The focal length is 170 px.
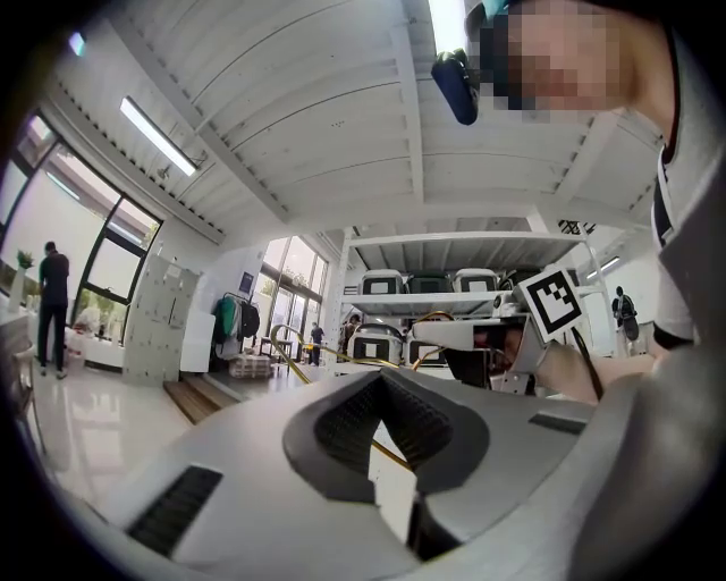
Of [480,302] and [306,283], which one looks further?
[306,283]

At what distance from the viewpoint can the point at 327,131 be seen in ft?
3.903

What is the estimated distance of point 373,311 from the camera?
1.395m

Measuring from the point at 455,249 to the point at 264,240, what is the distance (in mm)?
2620

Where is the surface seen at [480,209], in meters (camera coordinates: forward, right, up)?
(1.691, 1.255, 0.913)

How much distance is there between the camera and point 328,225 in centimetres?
209.5

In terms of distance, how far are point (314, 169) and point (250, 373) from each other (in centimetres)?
300.8

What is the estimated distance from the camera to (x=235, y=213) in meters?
2.139

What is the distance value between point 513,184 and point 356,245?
201.6 cm

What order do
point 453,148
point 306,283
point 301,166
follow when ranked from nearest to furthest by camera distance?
point 453,148
point 301,166
point 306,283

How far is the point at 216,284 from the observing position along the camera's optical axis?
2.452m

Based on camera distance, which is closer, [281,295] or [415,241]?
[415,241]

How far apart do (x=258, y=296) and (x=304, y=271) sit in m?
1.930

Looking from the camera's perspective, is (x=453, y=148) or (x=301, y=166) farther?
(x=301, y=166)

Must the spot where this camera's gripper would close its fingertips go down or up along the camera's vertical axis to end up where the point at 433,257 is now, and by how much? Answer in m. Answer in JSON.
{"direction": "up", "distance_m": 0.309}

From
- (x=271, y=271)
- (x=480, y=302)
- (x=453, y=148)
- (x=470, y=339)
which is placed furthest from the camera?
(x=271, y=271)

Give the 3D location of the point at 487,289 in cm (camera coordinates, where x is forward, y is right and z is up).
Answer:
(102.3, 77.1, -1.4)

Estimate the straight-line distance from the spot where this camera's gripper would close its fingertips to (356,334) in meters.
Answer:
0.970

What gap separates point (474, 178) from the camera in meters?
1.550

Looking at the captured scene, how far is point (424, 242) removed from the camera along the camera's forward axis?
1117mm

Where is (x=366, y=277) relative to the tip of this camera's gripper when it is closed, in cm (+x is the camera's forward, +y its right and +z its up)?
(108.6, -4.4, 12.7)

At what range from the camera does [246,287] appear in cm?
311.0

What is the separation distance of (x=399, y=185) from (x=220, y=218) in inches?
112.64

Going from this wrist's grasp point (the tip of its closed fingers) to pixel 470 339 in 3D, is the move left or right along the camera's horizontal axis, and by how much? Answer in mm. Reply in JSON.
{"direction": "right", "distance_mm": 99}

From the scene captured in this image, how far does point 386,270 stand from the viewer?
119.1 centimetres

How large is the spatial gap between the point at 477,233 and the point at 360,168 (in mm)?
1343

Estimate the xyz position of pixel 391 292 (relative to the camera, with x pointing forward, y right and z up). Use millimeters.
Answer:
(1128, 132, -29)
